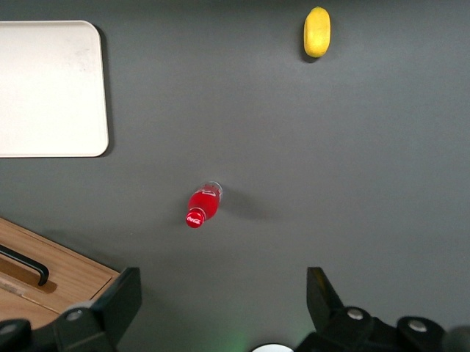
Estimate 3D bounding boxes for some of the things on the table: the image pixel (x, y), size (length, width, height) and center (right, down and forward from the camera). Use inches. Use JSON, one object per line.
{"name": "red coca-cola bottle", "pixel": [203, 204], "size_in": [2.0, 1.5, 7.1], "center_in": [-2.1, 1.7, 20.9]}

